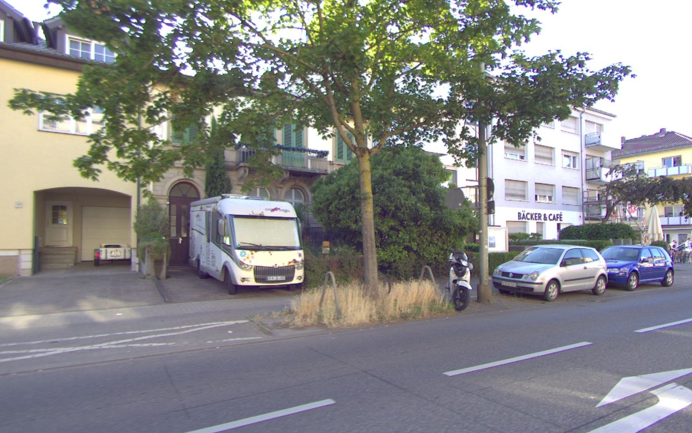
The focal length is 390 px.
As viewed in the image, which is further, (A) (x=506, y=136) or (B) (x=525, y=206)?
(B) (x=525, y=206)

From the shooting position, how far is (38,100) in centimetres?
669

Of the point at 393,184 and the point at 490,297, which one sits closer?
the point at 490,297

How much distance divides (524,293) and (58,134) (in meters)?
16.9

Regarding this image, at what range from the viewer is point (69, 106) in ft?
22.5

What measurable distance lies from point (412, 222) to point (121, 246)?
12.7 metres

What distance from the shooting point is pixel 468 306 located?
923cm

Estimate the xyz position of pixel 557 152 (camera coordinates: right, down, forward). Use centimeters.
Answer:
(1674, -483, 3137)

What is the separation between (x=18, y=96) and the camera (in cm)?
648

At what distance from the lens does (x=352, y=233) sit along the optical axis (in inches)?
571

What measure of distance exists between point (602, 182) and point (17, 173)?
33.3 m

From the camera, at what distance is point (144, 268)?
13552mm

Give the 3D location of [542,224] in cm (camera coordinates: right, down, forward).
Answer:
(1499, 60, 3004)

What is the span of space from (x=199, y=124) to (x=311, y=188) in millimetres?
7651

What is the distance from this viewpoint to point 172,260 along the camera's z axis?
16.7 m

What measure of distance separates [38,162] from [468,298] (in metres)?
15.4

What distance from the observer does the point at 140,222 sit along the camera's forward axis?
14.3 meters

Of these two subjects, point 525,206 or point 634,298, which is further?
point 525,206

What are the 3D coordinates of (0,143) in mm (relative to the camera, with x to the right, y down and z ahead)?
(-12059, -2451, 13761)

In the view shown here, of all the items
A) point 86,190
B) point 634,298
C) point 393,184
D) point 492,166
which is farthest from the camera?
point 492,166

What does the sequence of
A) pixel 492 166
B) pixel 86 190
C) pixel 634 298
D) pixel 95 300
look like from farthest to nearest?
pixel 492 166 → pixel 86 190 → pixel 634 298 → pixel 95 300

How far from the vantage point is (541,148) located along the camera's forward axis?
30761mm

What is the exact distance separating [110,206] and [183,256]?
654cm
